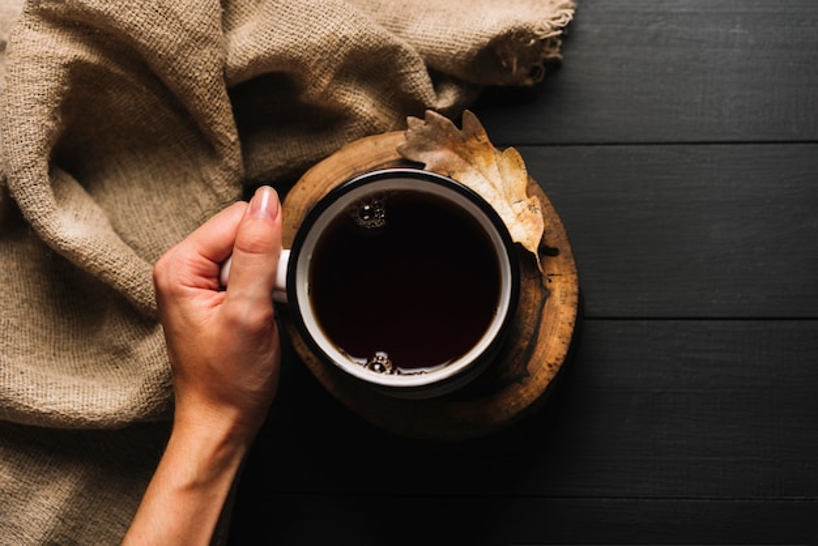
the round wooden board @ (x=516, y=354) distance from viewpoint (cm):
52
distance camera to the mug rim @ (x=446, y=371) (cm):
47
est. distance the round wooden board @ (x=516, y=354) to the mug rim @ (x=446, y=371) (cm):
6
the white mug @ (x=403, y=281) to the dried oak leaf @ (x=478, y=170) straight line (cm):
6
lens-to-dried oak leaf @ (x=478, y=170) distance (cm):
53
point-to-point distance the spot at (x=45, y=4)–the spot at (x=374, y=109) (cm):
15
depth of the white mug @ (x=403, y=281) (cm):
50
